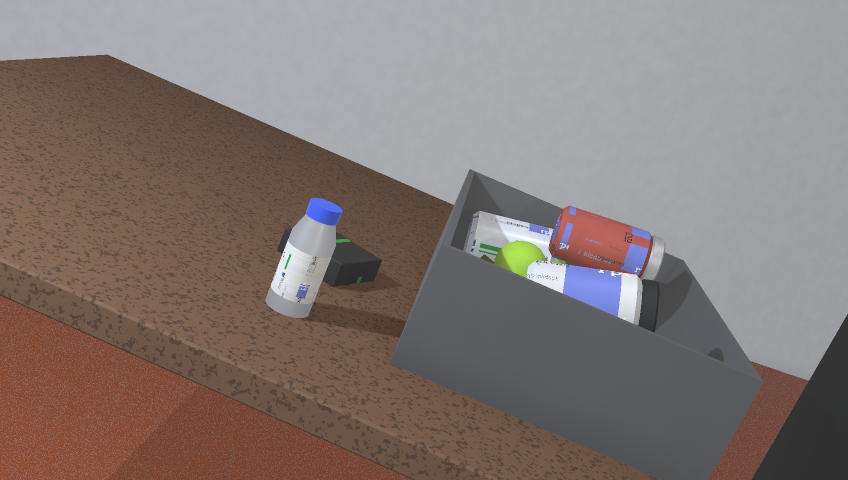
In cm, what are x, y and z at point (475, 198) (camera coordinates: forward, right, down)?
(115.3, 6.7, -5.4)

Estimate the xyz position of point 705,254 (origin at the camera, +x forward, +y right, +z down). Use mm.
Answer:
(4867, 1534, 79)

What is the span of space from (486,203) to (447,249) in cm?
39.5

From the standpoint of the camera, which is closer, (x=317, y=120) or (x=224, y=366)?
(x=224, y=366)

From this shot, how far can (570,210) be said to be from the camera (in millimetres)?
1022

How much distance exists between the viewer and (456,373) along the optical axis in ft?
2.603

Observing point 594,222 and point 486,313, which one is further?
point 594,222

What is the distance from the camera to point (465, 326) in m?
0.782

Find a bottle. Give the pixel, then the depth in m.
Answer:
(305, 260), 0.789 m

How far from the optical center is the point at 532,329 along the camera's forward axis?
2.545 ft

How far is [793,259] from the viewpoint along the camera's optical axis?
4.962m

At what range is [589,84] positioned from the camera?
4.441m

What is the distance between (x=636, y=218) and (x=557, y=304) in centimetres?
409.2

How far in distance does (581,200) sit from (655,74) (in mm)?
731

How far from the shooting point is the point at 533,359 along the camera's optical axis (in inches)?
30.80

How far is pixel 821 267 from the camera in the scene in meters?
5.007

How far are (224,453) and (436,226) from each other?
121.2 centimetres

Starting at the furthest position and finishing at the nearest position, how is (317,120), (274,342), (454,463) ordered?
(317,120), (274,342), (454,463)
